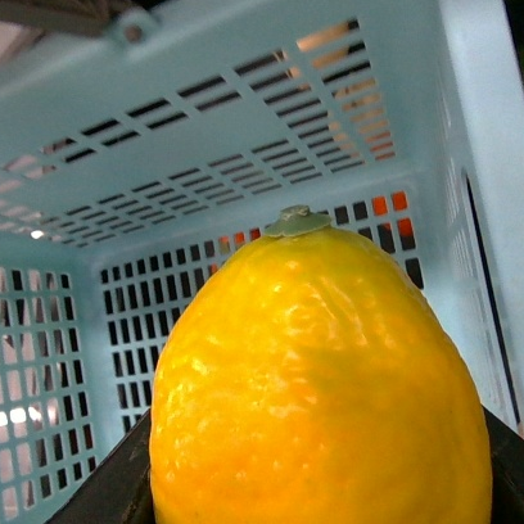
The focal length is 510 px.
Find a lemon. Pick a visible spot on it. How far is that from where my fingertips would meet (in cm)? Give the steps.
Where the fingertips would meet: pixel (307, 398), depth ≈ 10.0 cm
Lemon: pixel (320, 447), depth ≈ 6.0 cm
Forward = object depth - fingertip depth = 6.0 - 10.0 = -4.0 cm
Right of the fingertips ≈ -0.2 cm
Down from the fingertips ≈ -0.3 cm
Total distance = √(forward² + right² + down²) = √((-4.0)² + (-0.2)² + (-0.3)²) = 4.0 cm
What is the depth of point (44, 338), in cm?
40.4
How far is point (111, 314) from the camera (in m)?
0.436
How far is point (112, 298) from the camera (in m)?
0.433
